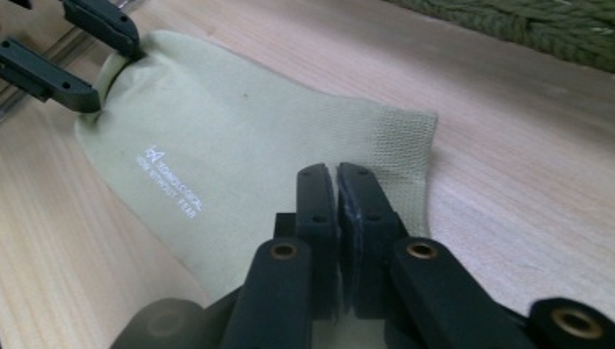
Could you estimate how far point <548, 169> is from the camera? Reply in plain English.

I'd say 10.1 cm.

Find the depth of point <334, 141>. Reply in plain English.

Looks like 11.4 cm.

Depth reading at point <350, 207>? Reply in plain English.

8.2 cm.

30 cm: is point <442, 117> farther than that from the camera? Yes or no?

No.

Check: point <367, 56> nearer than 11 cm to camera? Yes or no?

No.

Could you tell me how far apart point <334, 141> and point <395, 148> really are? Reply in plain English.

I'd say 2.3 cm.

camera to point <200, 56> distance pls
Reply in plain English.

Maybe 16.5 cm.

